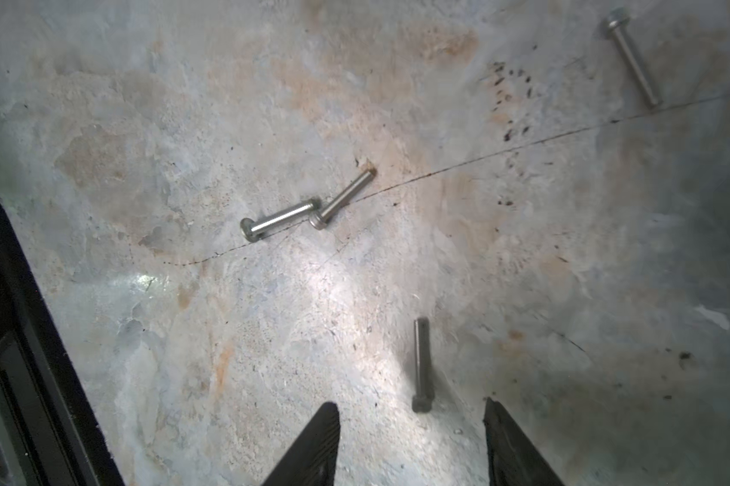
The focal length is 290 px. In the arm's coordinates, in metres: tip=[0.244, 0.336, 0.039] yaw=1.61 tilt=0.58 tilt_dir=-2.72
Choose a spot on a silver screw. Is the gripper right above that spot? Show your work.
Silver screw: pixel (615, 22)
Going straight down, the gripper lands at: (420, 384)
Gap right in the picture ≈ 0.078 m
Gap up in the picture ≈ 0.138 m
Picture right, in the arm's axes = (cos(yaw), sin(yaw)) = (cos(1.61), sin(1.61)) = (-0.039, 0.999)
Picture up, in the arm's axes = (-sin(yaw), cos(yaw)) = (-0.999, -0.039)
Move = gap right × picture right + gap up × picture up = 0.078 × (-0.039, 0.999) + 0.138 × (-0.999, -0.039) = (-0.141, 0.073) m
Goal = tip + move = (0.244, 0.336) + (-0.141, 0.073) = (0.103, 0.409) m
Distance to move = √((-0.141)² + 0.073²) = 0.159 m
Lined up (within 0.02 m)? 0.159 ≥ 0.02, so no
